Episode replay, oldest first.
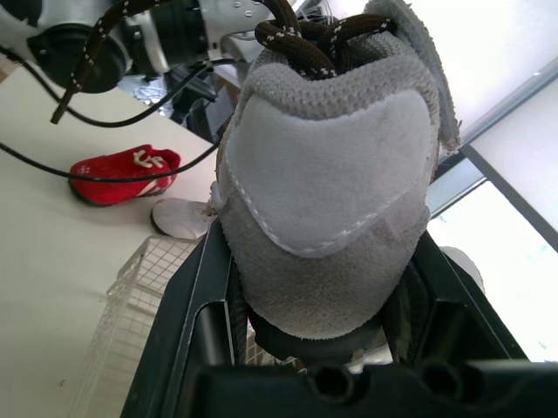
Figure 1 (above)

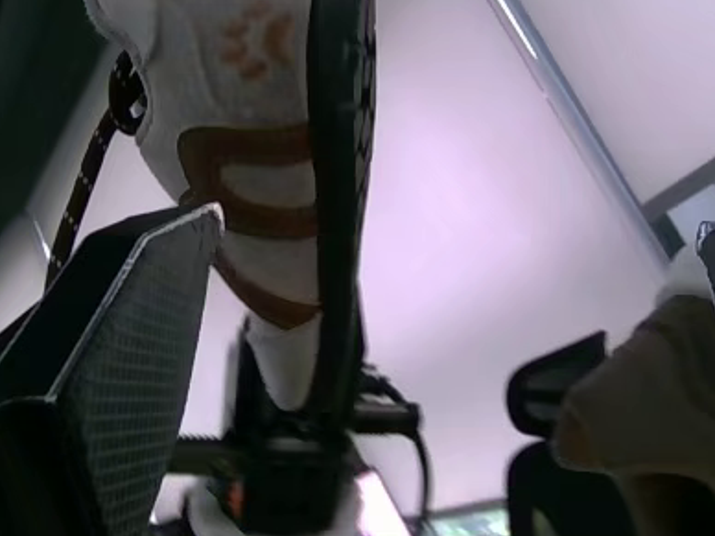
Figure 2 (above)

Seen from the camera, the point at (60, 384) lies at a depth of 0.066 m.
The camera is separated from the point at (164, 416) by 0.090 m.
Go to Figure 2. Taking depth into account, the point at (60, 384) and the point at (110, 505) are 0.016 m apart.
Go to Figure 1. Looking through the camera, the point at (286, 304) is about 0.068 m away.
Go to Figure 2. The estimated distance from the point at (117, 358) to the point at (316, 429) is 0.216 m.
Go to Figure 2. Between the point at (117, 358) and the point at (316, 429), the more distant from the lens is the point at (316, 429).
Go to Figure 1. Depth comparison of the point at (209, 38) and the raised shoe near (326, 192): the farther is the point at (209, 38).
